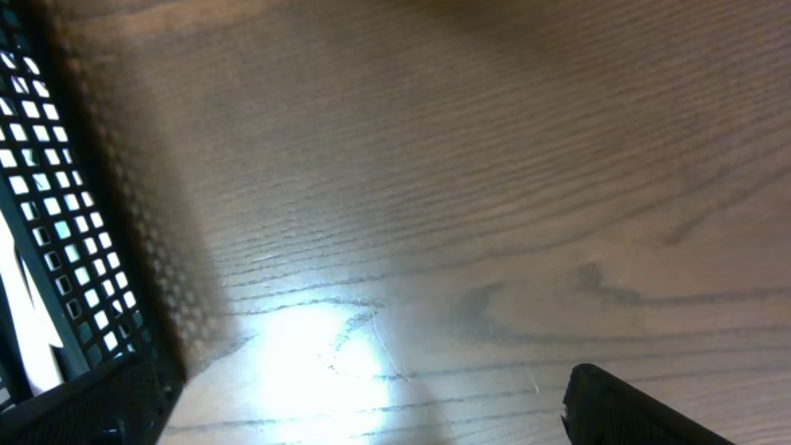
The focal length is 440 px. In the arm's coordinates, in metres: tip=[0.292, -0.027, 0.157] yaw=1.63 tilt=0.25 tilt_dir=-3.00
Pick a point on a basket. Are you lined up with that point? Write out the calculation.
Basket: at (53, 249)
Going straight down, the gripper lands at: (364, 241)
Gap right in the image: about -0.141 m
Gap up in the image: about 0.008 m
Image right, in the arm's axes = (cos(yaw), sin(yaw)) = (cos(1.63), sin(1.63)) = (-0.059, 0.998)
Image up, in the arm's axes = (-sin(yaw), cos(yaw)) = (-0.998, -0.059)
Move = gap right * image right + gap up * image up = -0.141 * (-0.059, 0.998) + 0.008 * (-0.998, -0.059) = (0.000, -0.141) m
New position = tip + move = (0.292, -0.027) + (0.000, -0.141) = (0.292, -0.168) m
Distance to move = sqrt(0.000^2 + (-0.141)^2) = 0.141 m
Lined up (within 0.02 m)? 0.141 >= 0.02, so no
